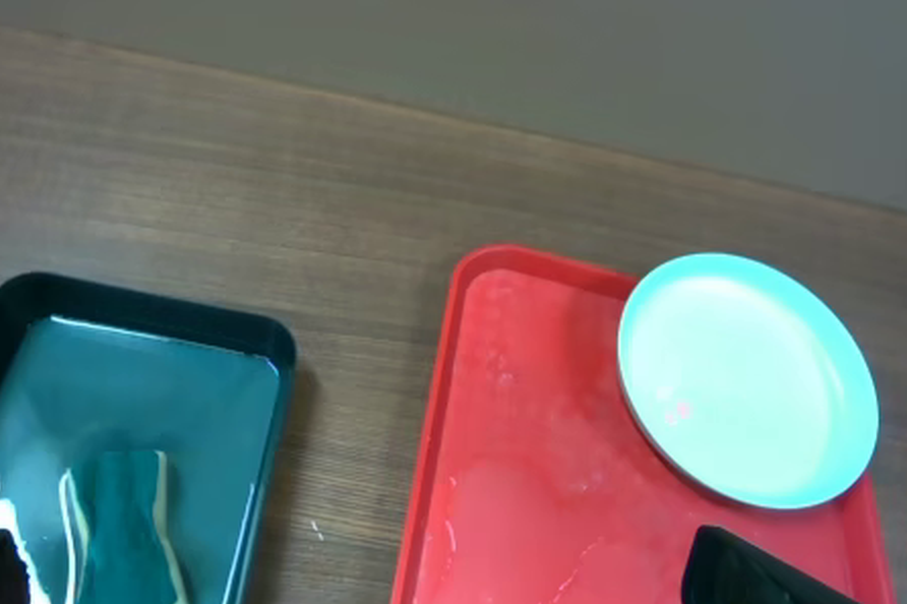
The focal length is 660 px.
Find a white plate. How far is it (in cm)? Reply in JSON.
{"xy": [743, 367], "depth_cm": 47.6}
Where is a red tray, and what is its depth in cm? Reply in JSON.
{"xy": [556, 515], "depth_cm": 40.6}
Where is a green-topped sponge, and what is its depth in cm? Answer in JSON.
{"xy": [133, 596], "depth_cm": 32.8}
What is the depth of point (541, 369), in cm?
45.8
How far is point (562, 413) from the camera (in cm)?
44.2
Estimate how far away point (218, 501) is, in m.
0.384
